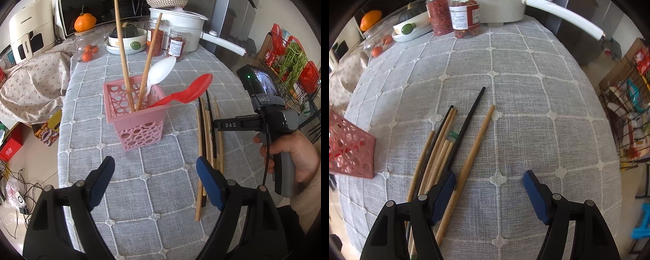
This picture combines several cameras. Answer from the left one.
camera to the white pot located at 180,23 longer than camera to the red spoon located at 188,90? Yes
From this vantage point, how far off is the spot at 113,228? Answer in a sentence. The distance from the camera to the spot at 113,228 is 13.4 cm.
Next: the white spoon located at 160,70 or the spot at 58,94, which is closer to the camera? Answer in a sentence. Comparing how far the white spoon located at 160,70 and the spot at 58,94 are from the camera, the nearer is the white spoon located at 160,70.
